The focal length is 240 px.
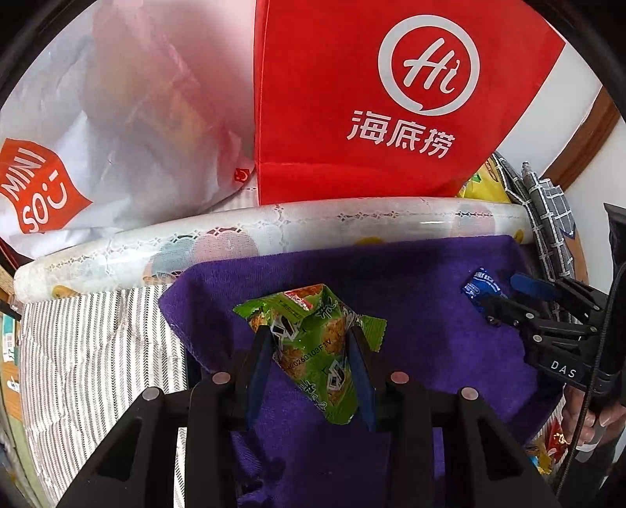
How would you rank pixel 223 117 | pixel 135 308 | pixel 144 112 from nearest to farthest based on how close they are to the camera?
1. pixel 144 112
2. pixel 135 308
3. pixel 223 117

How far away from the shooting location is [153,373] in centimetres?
13.2

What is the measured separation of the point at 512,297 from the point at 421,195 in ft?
0.51

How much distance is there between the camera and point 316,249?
0.15m

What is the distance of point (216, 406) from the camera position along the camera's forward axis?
0.06 m

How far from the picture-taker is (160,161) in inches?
4.71

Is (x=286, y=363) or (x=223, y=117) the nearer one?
(x=286, y=363)

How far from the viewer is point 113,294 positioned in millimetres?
150

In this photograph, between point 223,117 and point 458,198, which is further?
point 458,198

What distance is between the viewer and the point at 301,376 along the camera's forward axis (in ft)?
0.37

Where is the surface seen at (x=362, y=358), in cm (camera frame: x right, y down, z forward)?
(2.1, 3.4, 8.8)

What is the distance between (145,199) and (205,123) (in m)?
0.07

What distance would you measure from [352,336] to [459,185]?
217 mm

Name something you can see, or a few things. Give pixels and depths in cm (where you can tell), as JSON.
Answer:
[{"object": "purple towel", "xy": [423, 297], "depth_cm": 18.1}, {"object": "blue packet", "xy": [479, 289], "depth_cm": 18.5}, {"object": "white Miniso bag", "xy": [78, 156]}, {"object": "green snack packet", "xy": [313, 344], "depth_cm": 11.0}]

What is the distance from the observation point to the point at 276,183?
18.7 centimetres

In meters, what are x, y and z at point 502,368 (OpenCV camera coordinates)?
(0.185, 0.093, 0.160)

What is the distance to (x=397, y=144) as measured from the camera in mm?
163

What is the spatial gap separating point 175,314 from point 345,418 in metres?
0.12
